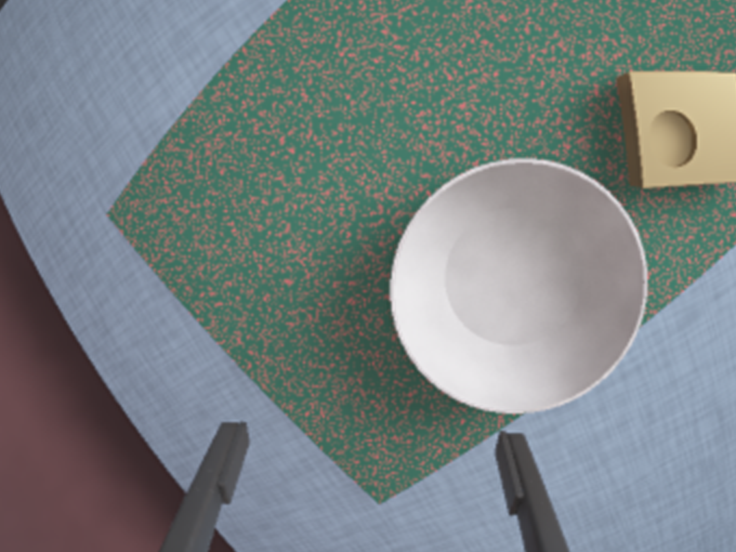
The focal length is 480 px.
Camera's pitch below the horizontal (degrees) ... 73
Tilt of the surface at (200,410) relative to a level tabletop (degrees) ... 0
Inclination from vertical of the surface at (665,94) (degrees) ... 90
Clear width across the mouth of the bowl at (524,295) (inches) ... 5
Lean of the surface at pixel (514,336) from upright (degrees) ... 87
